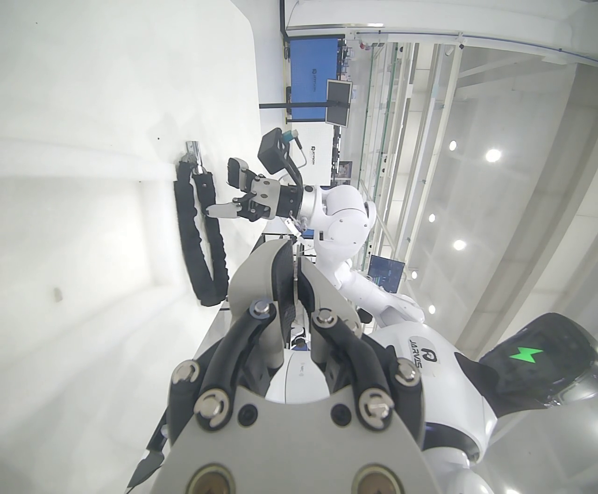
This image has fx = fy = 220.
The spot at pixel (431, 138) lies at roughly 4.26 m from the camera.
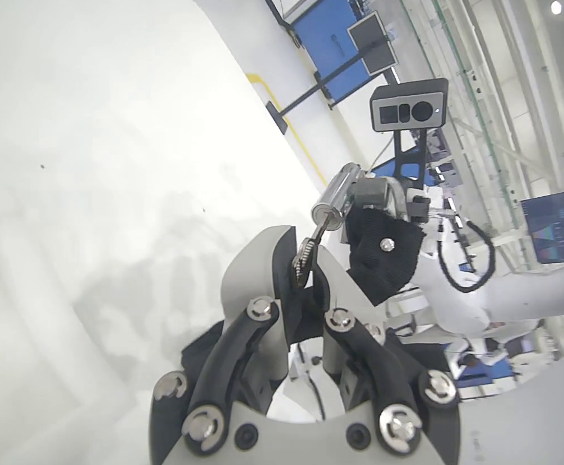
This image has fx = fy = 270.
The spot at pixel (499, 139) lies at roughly 4.32 m from the camera.
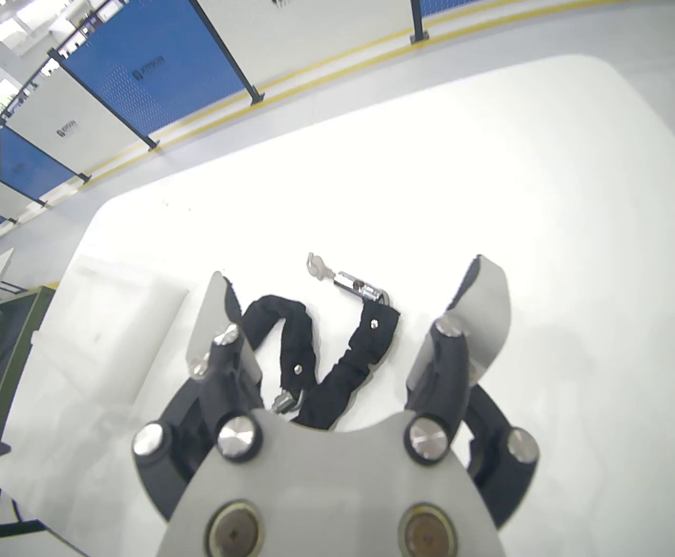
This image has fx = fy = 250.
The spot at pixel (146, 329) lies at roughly 0.30 m from the camera.
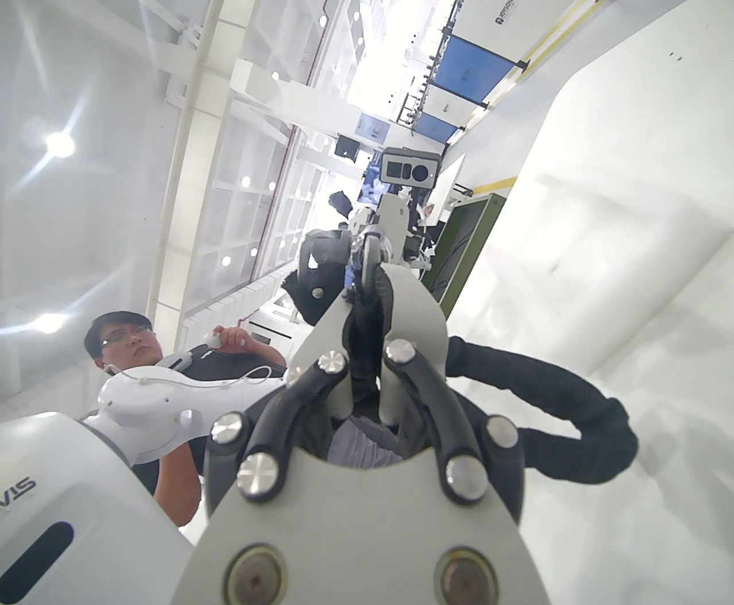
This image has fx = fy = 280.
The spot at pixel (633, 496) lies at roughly 0.18 m from the camera.
